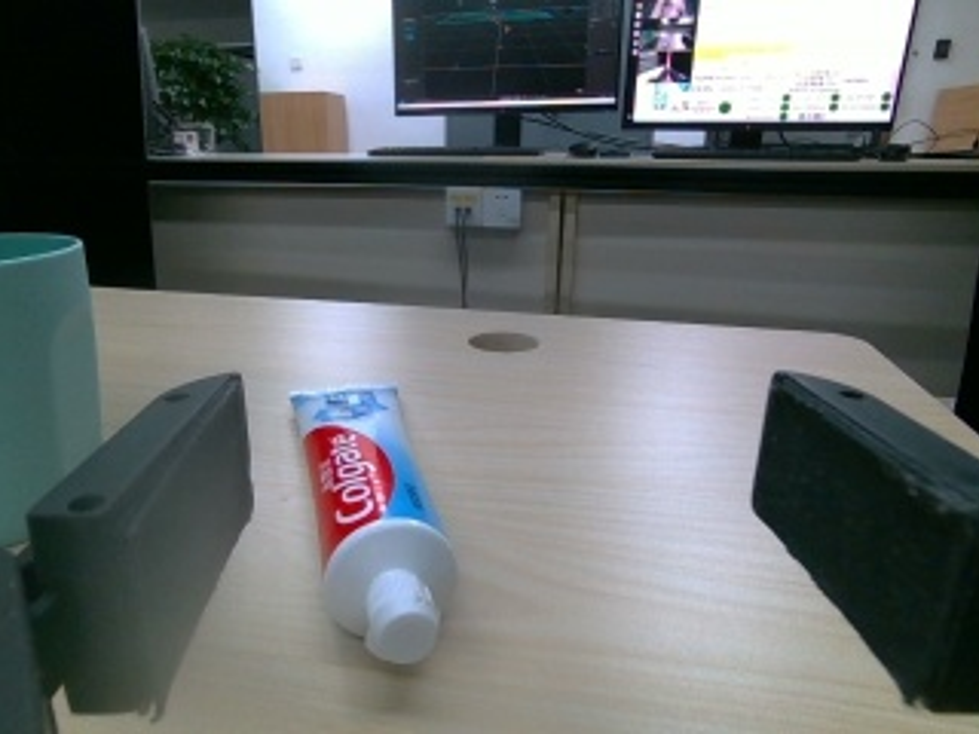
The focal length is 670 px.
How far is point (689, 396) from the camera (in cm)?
37.4
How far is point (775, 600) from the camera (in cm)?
20.7
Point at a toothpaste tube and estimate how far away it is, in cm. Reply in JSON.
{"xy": [387, 548], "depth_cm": 17.9}
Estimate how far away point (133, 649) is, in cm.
6.6
